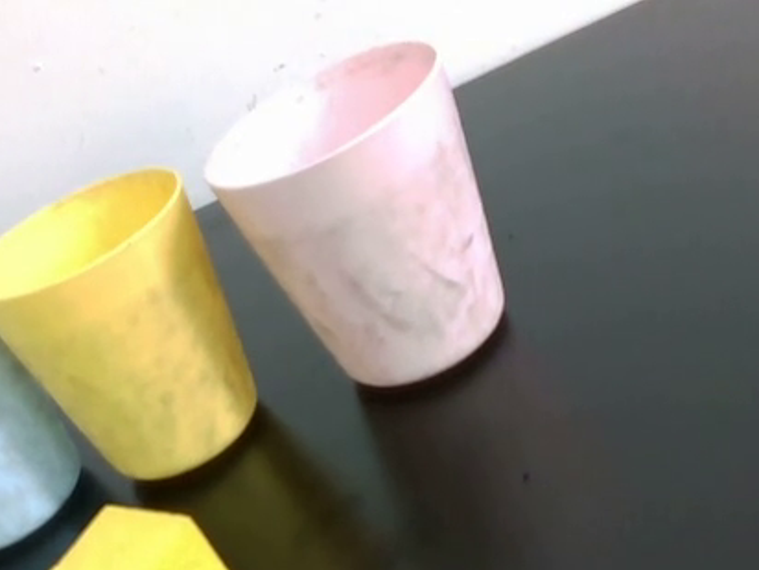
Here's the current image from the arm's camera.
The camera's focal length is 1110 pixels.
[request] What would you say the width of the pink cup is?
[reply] about 5.9 cm
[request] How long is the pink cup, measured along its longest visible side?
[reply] about 9.7 cm
